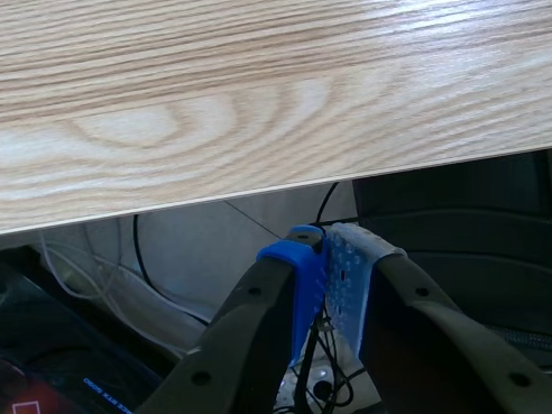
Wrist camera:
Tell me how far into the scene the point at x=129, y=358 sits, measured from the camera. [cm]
82.8 cm
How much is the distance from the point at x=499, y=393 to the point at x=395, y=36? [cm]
12.0 cm
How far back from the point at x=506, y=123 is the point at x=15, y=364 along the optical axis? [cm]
57.0 cm
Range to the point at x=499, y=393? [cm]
6.0 cm
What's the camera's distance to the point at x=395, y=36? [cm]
14.6 cm
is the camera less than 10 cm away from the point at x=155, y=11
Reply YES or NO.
NO
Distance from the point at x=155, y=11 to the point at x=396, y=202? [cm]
27.3 cm
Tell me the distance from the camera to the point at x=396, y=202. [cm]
37.6 cm
